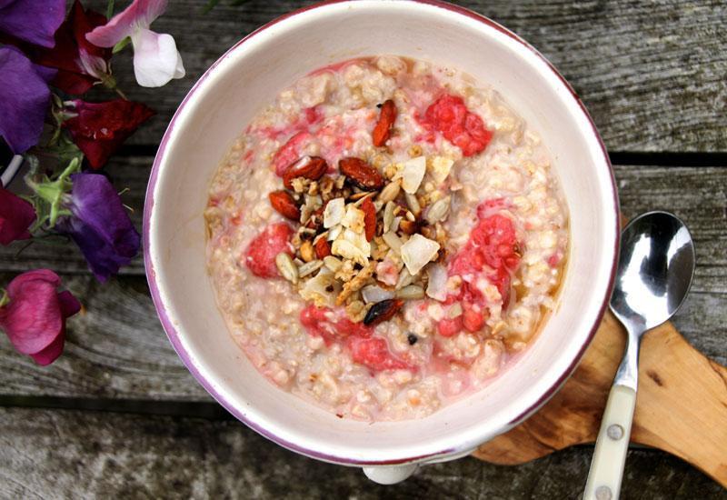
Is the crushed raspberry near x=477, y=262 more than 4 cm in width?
No

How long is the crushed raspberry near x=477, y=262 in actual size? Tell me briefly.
close to 4.7 cm

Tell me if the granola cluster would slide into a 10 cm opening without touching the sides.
Yes

